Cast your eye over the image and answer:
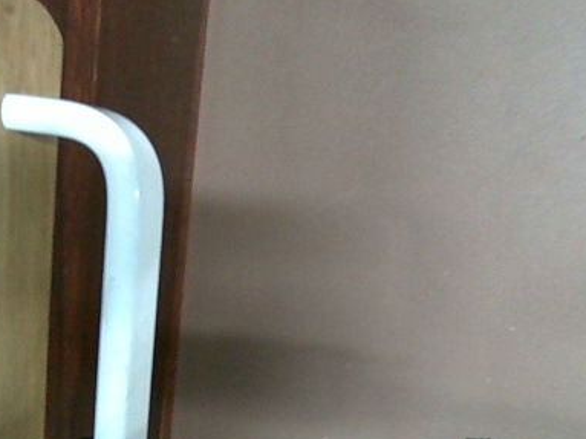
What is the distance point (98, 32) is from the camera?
18.0 centimetres

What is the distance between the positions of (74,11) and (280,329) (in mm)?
168

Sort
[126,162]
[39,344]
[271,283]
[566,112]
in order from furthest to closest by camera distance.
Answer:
[271,283]
[566,112]
[39,344]
[126,162]

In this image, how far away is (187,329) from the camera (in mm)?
292

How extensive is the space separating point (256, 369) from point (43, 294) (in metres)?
0.15

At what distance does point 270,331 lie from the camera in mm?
283

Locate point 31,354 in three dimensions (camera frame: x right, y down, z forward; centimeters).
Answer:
(-6.8, 3.5, 15.5)

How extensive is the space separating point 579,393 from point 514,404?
1.12 inches

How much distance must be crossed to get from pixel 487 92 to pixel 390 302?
0.10 metres

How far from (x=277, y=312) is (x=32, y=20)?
0.17 m

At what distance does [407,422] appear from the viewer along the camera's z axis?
0.27 m

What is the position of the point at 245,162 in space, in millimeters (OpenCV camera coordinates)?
(-22, -26, 279)

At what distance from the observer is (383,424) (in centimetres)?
27.4

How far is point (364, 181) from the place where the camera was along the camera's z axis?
0.879 ft

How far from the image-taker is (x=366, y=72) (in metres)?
0.26

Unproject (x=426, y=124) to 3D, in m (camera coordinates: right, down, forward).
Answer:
(0.059, -0.042, 0.260)

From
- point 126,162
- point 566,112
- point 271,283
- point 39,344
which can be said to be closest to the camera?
point 126,162

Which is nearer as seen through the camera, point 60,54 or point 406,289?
point 60,54

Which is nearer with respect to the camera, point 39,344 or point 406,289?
point 39,344

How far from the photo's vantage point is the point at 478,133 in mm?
255

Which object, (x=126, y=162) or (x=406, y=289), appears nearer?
(x=126, y=162)

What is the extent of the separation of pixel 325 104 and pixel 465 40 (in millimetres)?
67

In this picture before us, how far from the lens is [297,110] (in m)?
0.27
